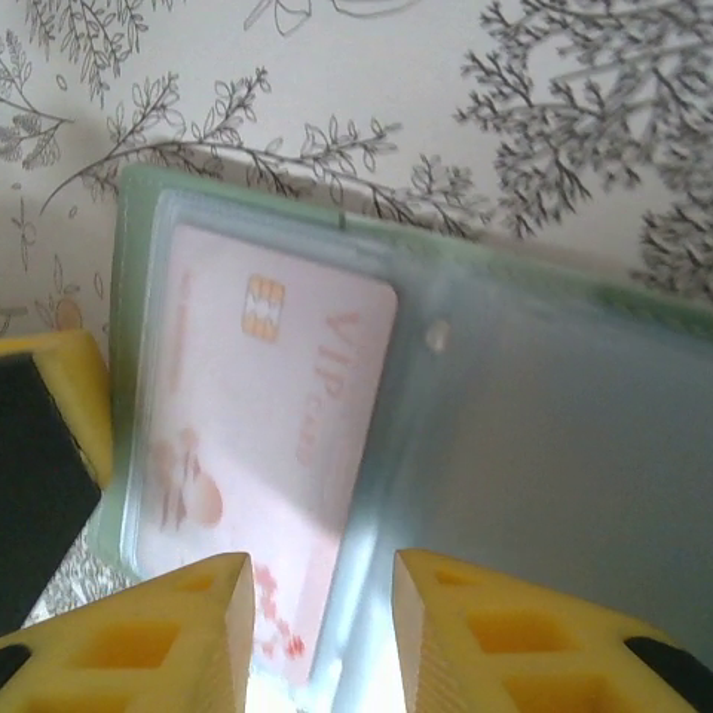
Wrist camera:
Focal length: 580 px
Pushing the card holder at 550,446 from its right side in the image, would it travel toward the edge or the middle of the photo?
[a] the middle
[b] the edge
[a] the middle

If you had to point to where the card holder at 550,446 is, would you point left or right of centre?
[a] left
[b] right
[b] right

